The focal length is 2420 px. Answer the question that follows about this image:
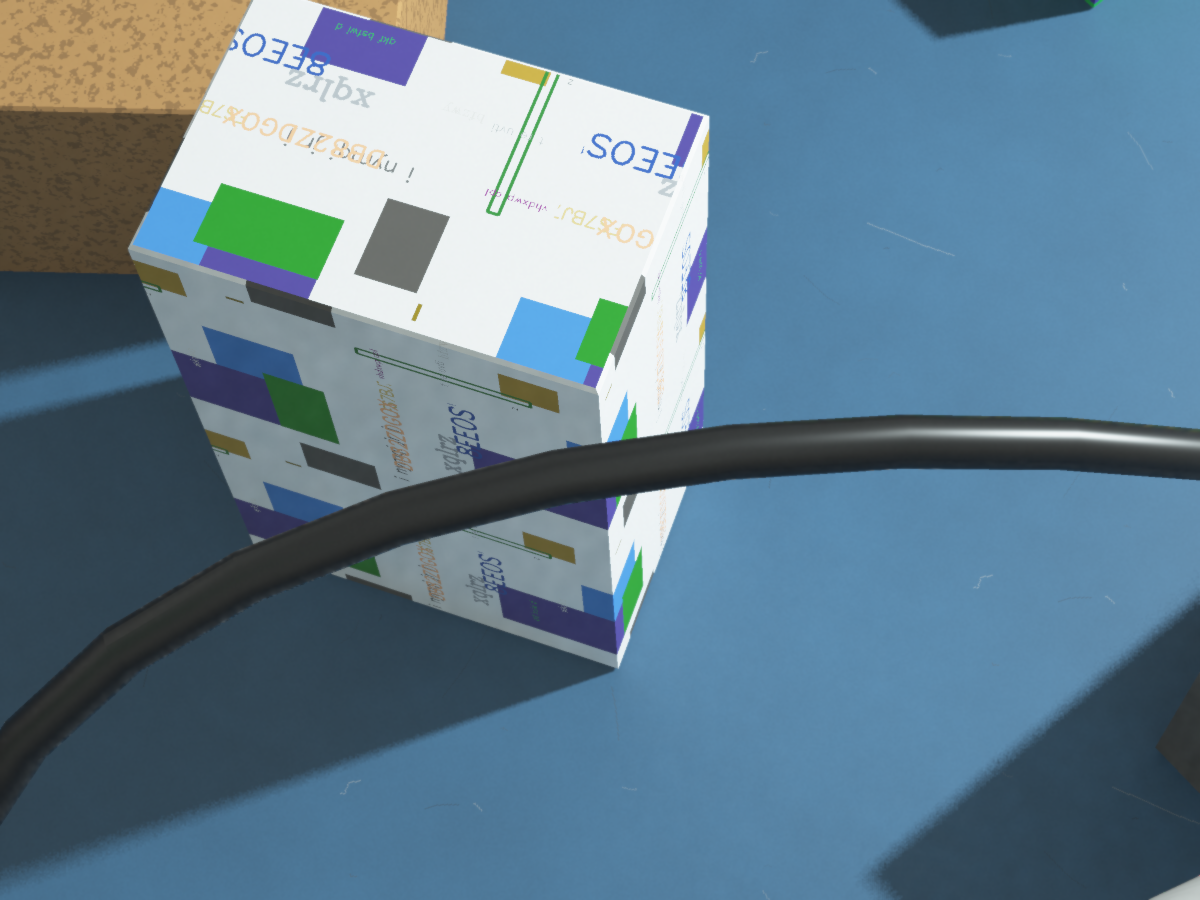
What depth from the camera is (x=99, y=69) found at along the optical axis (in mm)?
552

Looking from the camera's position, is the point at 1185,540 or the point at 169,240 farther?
the point at 1185,540

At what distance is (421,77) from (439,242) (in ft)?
0.12

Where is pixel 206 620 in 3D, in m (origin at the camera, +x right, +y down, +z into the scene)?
(-0.043, 0.018, 0.262)

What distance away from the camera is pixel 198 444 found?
599 millimetres

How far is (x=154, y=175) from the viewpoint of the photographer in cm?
57.3

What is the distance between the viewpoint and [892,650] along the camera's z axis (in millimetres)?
571

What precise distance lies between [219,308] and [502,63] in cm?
7.2

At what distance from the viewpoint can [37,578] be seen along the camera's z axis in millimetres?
585

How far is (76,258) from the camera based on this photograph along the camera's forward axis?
61.2 centimetres

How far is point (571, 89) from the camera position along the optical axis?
18.15 inches

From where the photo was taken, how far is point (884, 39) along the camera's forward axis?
64.2cm

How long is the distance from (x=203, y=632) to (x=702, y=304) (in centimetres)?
27.3

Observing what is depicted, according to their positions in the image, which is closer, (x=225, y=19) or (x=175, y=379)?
(x=225, y=19)

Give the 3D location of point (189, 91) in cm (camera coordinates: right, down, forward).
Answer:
(-9.3, -8.1, 54.9)

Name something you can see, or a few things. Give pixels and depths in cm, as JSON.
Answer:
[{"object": "box", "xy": [435, 300], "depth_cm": 44.3}]

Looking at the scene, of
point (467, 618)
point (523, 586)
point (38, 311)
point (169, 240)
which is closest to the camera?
point (169, 240)

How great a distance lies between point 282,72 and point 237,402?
2.92 inches
